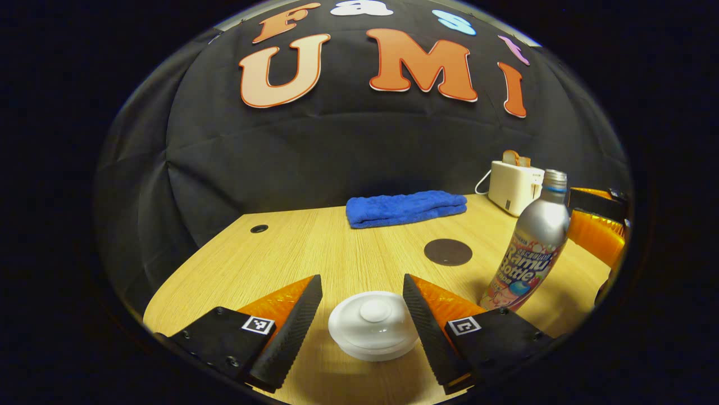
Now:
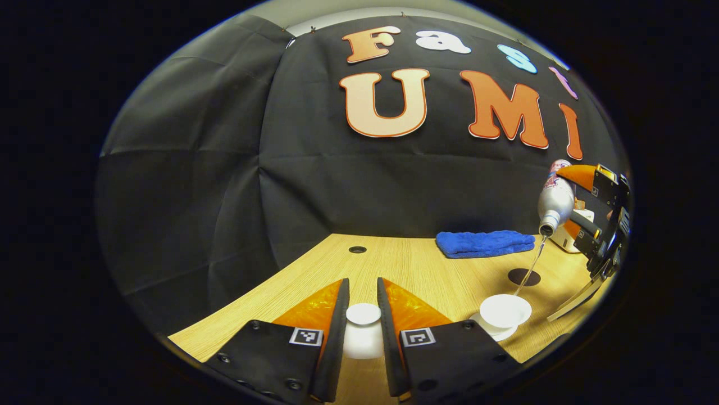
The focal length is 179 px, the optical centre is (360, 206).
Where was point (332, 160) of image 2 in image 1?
[228, 139]
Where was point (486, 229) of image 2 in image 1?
[406, 190]
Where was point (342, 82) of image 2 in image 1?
[242, 61]
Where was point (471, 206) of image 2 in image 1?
[380, 169]
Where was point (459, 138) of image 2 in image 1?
[360, 95]
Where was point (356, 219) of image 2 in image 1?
[259, 196]
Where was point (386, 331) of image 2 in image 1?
on the gripper
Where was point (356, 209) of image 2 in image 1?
[256, 186]
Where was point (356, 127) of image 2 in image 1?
[249, 101]
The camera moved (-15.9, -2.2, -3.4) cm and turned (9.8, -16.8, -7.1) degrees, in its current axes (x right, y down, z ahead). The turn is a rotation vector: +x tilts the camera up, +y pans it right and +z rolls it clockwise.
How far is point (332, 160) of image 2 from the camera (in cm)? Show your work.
Match in image 1: (228, 139)
Lens distortion: too large to triangulate
Depth ≈ 60.5 cm
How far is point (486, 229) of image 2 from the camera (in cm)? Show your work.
Match in image 1: (406, 190)
Lens distortion: too large to triangulate
Depth ≈ 55.4 cm
